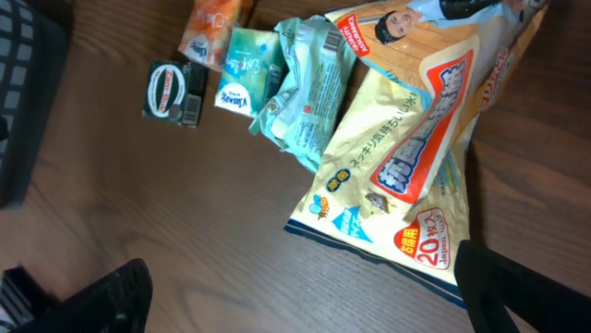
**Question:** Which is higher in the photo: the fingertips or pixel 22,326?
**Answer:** The fingertips.

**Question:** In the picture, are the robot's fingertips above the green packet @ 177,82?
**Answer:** No.

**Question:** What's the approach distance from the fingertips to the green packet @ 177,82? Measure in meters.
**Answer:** About 0.238 meters.

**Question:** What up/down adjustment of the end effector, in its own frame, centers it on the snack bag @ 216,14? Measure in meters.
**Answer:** 0.083 meters up.

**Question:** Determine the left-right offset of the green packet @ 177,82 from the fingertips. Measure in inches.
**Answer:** 4.7 inches left.

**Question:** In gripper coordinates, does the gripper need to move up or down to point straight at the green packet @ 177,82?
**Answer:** Up.

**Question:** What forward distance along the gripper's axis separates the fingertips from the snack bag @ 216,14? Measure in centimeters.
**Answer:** About 23.2 centimeters.

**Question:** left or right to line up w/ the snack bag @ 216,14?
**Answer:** Left.

